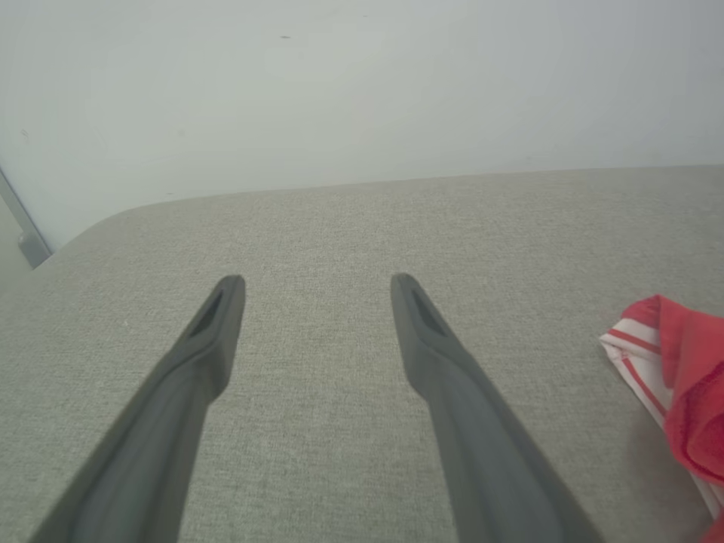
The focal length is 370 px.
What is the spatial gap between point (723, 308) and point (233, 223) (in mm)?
403

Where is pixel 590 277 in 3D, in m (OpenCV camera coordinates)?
(0.160, 0.004, 0.267)

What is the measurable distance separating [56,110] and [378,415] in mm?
771

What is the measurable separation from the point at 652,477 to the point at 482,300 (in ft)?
0.406

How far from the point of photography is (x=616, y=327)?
8.06 inches

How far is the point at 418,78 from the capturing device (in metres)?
0.556

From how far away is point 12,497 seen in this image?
17.5 centimetres

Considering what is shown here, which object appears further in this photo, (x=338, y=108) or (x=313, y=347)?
(x=338, y=108)

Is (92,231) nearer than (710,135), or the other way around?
(92,231)

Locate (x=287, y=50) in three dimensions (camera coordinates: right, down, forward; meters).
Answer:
(-0.111, -0.336, 0.534)

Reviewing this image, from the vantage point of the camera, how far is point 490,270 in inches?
11.05

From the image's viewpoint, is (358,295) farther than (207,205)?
No

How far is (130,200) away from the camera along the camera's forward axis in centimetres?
70.0

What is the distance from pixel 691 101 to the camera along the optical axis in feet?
1.853

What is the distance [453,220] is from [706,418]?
23.6cm

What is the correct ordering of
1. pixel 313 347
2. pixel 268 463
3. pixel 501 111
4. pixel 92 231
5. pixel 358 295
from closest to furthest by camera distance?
pixel 268 463 → pixel 313 347 → pixel 358 295 → pixel 92 231 → pixel 501 111

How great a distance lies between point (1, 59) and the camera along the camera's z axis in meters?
0.538

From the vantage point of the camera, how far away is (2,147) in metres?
0.636

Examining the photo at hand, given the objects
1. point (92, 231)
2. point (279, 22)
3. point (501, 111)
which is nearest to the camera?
point (92, 231)

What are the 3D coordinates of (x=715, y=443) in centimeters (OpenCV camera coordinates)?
(13.1, 6.4, 14.0)

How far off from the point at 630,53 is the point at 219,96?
2.045 ft

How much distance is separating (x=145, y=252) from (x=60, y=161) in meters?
0.506

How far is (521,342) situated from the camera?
0.746 ft
